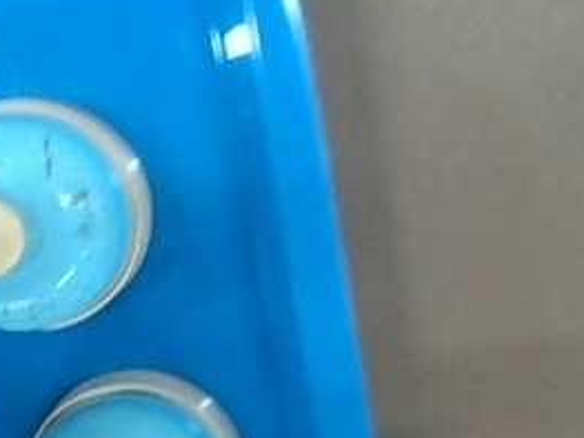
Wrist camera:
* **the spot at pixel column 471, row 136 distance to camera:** 25 centimeters
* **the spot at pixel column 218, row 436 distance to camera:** 25 centimeters
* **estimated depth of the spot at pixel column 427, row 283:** 26 centimeters
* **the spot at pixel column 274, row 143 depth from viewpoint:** 22 centimeters
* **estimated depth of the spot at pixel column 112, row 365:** 26 centimeters
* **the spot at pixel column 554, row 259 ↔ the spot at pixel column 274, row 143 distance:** 9 centimeters
